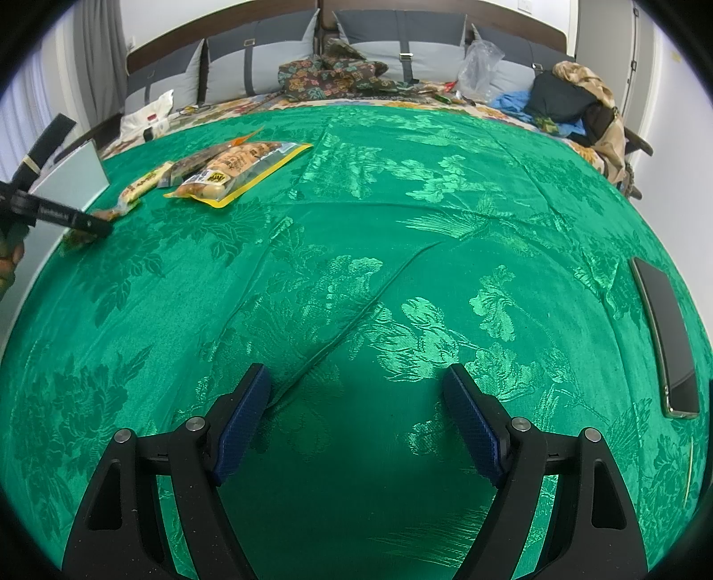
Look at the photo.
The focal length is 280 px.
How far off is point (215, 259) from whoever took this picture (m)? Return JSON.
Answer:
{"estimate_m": 0.170}
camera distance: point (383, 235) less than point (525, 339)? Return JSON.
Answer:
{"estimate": false}
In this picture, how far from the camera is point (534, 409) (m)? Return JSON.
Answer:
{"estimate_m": 0.104}
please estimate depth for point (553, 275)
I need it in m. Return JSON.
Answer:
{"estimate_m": 0.155}
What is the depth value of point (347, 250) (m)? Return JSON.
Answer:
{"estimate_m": 0.170}
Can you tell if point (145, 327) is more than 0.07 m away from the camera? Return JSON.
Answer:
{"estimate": true}
